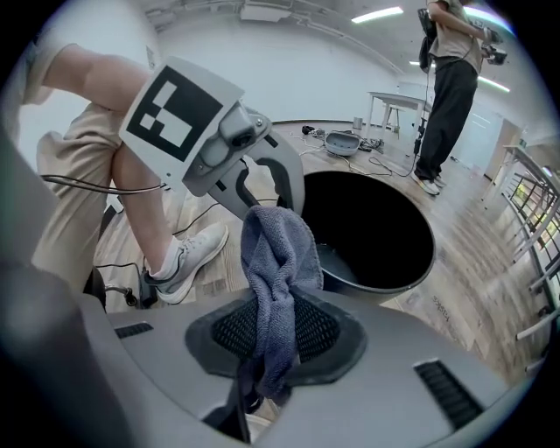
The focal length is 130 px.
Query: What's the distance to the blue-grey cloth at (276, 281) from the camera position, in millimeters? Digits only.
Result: 92
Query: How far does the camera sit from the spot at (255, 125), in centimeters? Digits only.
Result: 10.2
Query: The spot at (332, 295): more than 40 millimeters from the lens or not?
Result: Yes.
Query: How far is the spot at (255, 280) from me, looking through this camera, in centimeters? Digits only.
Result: 9.5
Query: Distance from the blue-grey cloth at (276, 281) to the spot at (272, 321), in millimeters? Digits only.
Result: 29
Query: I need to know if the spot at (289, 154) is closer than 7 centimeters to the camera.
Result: No.
